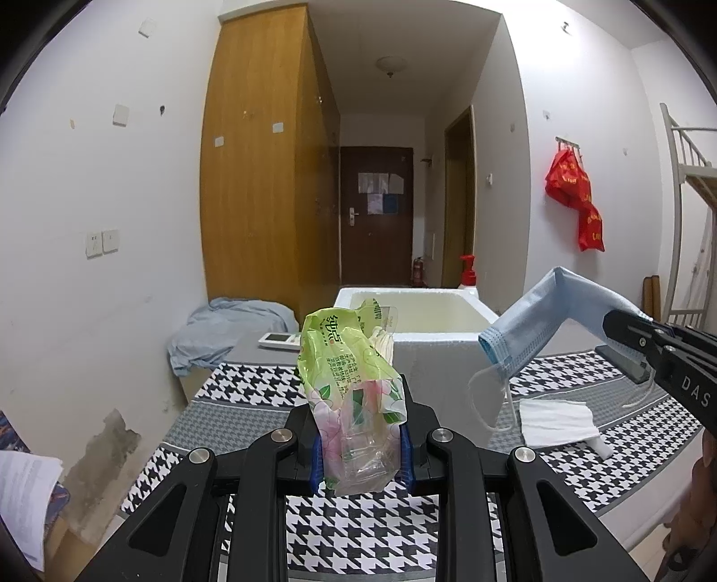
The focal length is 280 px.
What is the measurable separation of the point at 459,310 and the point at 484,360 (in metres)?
0.131

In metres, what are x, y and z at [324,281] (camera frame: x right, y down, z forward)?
(-0.320, -0.265, 2.424)

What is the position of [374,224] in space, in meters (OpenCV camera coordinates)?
(0.198, -1.222, 3.753)

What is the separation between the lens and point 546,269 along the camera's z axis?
1300 mm

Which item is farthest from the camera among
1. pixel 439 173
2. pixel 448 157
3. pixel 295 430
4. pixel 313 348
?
pixel 439 173

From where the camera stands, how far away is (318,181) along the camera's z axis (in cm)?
197.4

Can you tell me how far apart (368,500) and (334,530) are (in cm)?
5.0

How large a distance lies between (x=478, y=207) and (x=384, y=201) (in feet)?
6.519

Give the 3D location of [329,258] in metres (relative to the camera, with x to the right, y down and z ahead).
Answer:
(-0.323, -0.555, 2.809)

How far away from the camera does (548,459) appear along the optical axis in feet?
0.811

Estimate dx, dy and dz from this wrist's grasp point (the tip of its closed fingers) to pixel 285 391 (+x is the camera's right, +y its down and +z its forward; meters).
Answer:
(-0.119, 0.092, 0.281)

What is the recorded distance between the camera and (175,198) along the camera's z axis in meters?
1.071

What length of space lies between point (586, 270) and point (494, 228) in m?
0.699

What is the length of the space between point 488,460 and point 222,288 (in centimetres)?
166.7

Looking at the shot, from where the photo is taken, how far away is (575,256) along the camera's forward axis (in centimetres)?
126.3

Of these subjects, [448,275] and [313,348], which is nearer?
[313,348]

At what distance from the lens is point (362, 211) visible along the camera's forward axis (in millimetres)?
3698

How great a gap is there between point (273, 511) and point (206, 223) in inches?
65.45

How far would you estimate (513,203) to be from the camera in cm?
137.9

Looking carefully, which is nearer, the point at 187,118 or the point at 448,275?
the point at 187,118

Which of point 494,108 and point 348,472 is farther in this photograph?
point 494,108

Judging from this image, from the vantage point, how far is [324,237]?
2364 mm

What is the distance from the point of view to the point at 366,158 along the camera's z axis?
3.444 meters

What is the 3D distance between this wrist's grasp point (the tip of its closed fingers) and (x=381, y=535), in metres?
0.181

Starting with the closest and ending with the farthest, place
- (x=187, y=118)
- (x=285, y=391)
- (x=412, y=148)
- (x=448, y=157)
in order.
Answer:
(x=285, y=391)
(x=187, y=118)
(x=448, y=157)
(x=412, y=148)

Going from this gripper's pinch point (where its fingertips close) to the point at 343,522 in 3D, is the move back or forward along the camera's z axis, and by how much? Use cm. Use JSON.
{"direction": "forward", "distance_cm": 7.5}

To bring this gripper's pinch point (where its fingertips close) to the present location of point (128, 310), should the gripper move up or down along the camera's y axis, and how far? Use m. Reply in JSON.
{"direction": "up", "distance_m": 0.038}
